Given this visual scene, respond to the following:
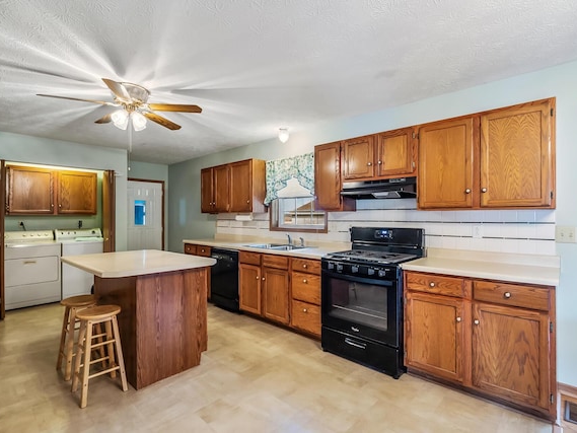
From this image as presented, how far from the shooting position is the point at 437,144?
266 cm

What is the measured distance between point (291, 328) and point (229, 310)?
1048 mm

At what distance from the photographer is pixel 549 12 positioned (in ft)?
5.62

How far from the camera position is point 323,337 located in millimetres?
2950

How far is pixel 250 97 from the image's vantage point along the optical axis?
9.42 feet

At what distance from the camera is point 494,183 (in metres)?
2.39

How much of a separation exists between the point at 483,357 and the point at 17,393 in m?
3.24

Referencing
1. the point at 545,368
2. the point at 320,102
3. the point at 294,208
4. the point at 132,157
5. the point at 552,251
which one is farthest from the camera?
the point at 132,157

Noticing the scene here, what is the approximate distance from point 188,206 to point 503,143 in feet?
16.3

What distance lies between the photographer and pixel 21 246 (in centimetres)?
404

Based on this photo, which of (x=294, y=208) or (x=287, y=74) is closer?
(x=287, y=74)

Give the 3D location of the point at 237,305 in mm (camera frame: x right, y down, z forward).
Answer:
(-636, 1112, 3909)

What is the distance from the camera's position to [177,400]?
215 centimetres

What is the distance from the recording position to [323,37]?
1907 mm

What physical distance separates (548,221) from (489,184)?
50 cm

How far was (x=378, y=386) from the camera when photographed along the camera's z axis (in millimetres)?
2355

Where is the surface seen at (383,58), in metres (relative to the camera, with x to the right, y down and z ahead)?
(0.65, -1.08, 2.18)

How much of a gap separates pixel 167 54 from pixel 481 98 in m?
2.47

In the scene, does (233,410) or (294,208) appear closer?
(233,410)

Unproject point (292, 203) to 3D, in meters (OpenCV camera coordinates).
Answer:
(0.05, -0.18, 4.29)

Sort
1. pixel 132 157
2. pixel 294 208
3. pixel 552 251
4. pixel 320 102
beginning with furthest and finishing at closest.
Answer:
pixel 132 157
pixel 294 208
pixel 320 102
pixel 552 251

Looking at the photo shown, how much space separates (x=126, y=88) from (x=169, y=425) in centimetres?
235
